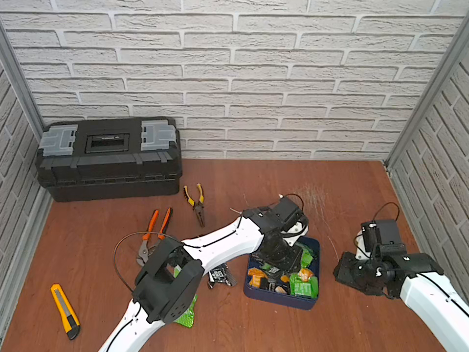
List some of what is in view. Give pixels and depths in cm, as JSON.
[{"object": "black plastic toolbox", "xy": [128, 156], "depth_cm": 100.2}, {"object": "yellow handled pliers", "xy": [192, 201], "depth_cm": 110.8}]
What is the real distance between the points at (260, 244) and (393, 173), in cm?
81.7
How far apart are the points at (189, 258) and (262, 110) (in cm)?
67.3
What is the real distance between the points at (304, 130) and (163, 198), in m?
0.52
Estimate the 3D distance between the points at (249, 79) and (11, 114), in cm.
68.9
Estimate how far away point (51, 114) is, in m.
1.12
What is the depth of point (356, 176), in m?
1.20
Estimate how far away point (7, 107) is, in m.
0.99
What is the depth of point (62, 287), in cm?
93.5
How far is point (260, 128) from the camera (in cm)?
117.5
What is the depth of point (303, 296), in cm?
89.0
